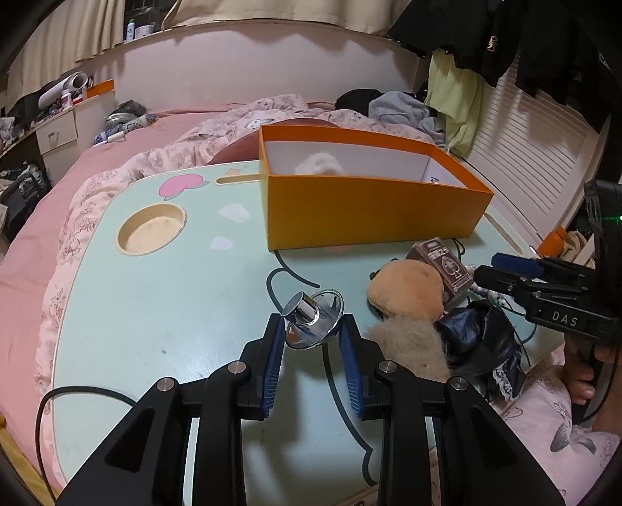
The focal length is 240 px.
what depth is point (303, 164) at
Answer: 24.8cm
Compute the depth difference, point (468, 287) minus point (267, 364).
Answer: 8.3cm
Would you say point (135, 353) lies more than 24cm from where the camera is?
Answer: no
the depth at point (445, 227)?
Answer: 22.0cm
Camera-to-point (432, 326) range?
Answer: 12.6cm
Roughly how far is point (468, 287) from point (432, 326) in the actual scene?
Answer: 6.9cm
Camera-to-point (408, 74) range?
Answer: 103.5cm
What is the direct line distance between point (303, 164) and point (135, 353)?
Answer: 23.6cm
